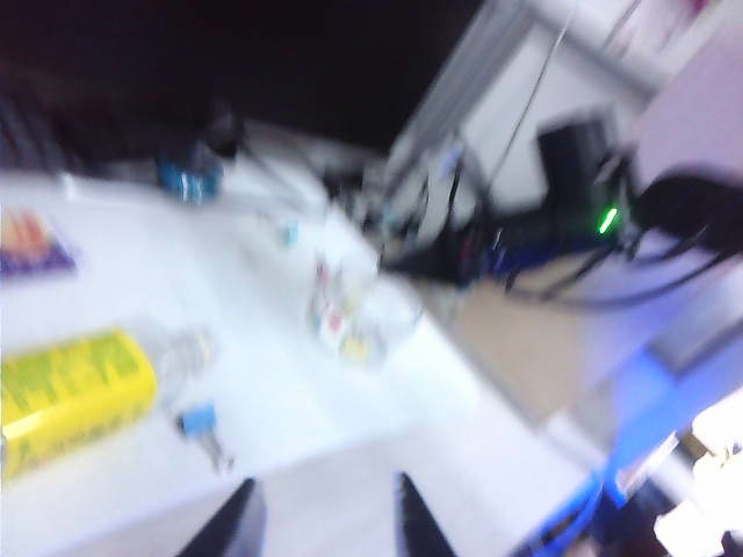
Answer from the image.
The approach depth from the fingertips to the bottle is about 14.8 centimetres.
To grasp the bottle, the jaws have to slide left.
